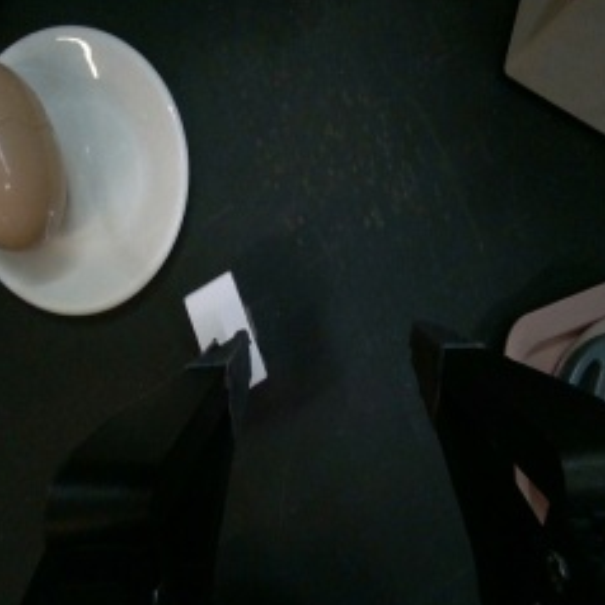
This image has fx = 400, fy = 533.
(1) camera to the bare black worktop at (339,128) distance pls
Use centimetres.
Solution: Roughly 20.5cm.
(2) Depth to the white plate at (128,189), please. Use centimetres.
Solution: The depth is 19.1cm.
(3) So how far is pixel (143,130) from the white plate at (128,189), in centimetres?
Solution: About 2.2cm, straight-line.
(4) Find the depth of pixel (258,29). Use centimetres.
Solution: It's 20.5cm away.
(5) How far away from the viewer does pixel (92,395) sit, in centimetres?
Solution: I'd say 18.9cm.
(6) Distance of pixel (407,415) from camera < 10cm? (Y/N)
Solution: N.
